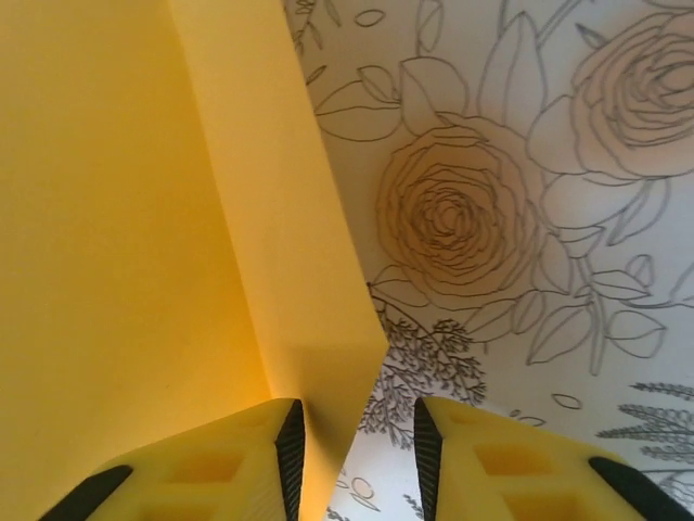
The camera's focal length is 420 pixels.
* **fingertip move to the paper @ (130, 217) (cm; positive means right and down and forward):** (-5.8, -3.5, +3.1)
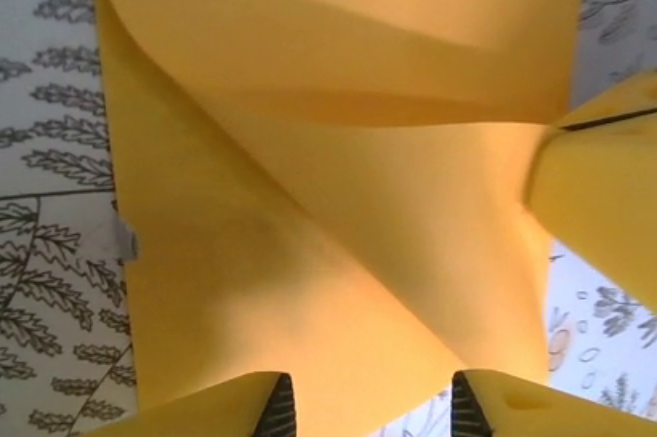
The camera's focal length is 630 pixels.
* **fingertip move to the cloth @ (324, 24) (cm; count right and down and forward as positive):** (-0.8, -5.0, +2.6)
